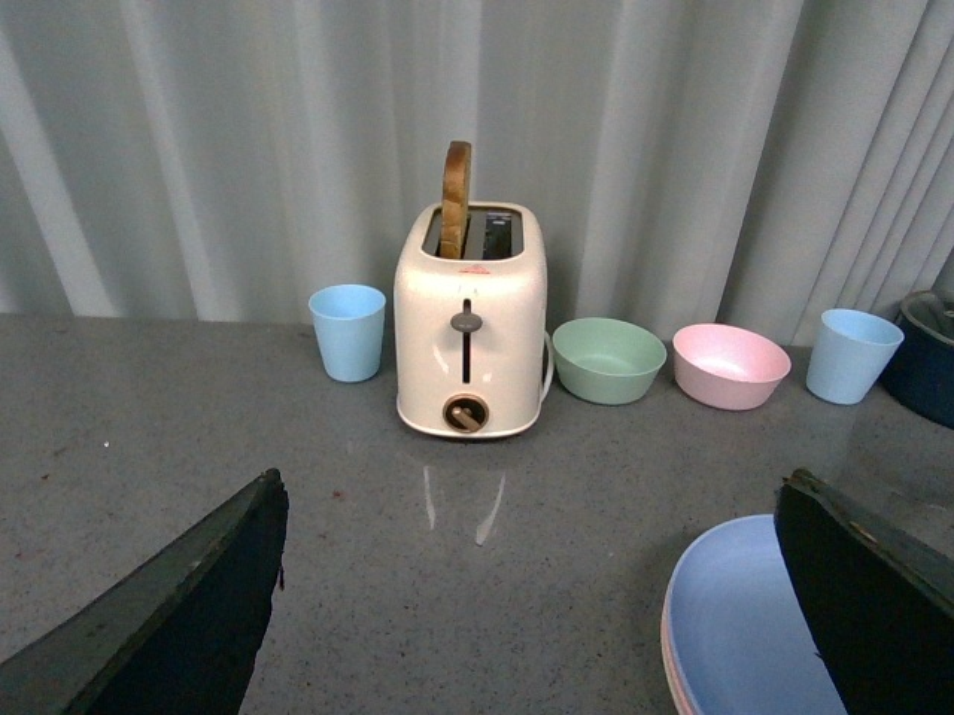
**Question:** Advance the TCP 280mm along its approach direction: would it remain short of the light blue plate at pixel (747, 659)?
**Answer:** No

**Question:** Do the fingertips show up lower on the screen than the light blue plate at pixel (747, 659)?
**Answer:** No.

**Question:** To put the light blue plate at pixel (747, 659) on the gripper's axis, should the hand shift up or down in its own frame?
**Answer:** In the gripper frame, the vertical direction toward the light blue plate at pixel (747, 659) is down.

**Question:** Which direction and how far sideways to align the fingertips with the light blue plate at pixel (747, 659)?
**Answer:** The off-center distance of the light blue plate at pixel (747, 659) from the gripper centerline is 16.0cm to the right.

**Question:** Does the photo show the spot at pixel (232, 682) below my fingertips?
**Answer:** Yes.

